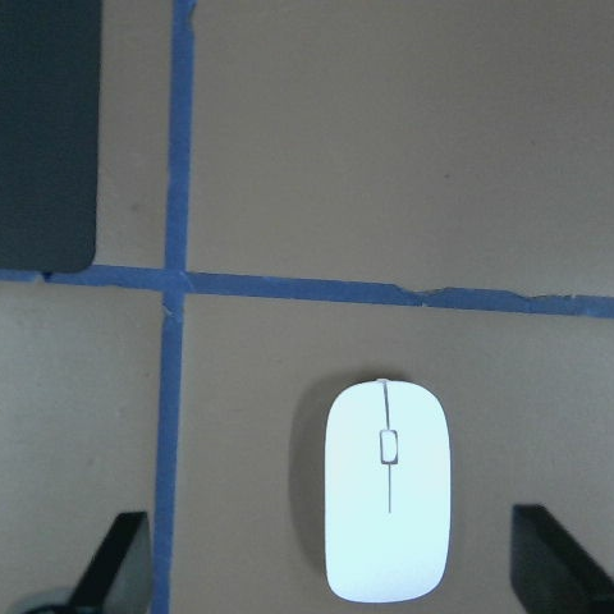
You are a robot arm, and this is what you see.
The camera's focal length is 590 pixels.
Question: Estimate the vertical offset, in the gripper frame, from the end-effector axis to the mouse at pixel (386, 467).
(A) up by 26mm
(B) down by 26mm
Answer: (B)

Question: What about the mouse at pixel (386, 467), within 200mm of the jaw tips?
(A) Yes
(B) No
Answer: (A)

